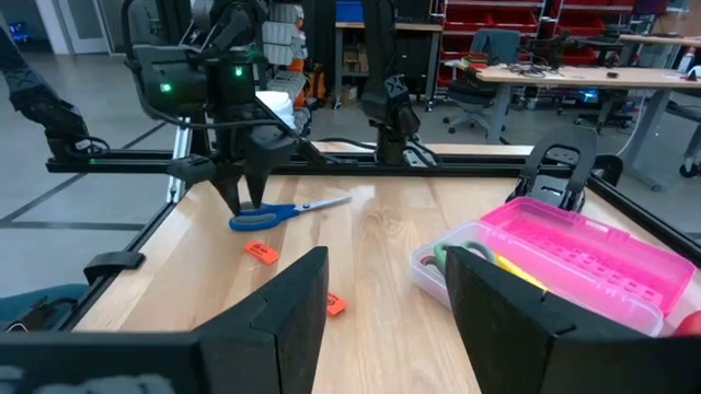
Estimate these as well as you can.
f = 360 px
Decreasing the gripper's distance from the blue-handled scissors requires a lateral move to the left.
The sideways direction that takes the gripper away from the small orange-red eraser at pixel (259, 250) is right.
